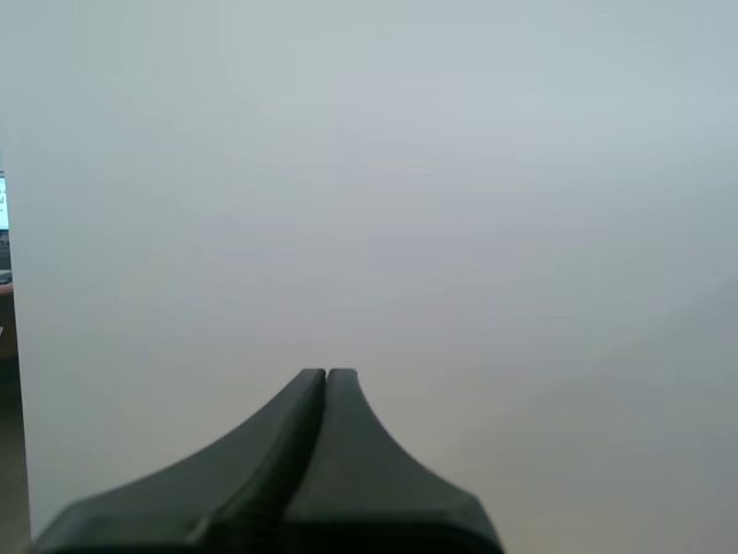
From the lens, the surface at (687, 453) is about 582 mm away.
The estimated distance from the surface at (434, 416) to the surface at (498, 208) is 281 mm.
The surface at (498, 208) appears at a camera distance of 537 mm.
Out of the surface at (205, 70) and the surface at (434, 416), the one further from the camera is the surface at (434, 416).
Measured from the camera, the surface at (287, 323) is 578 mm away.
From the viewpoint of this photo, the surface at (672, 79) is 496 mm away.
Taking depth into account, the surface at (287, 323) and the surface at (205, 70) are 315 mm apart.
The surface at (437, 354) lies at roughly 576 mm from the camera.
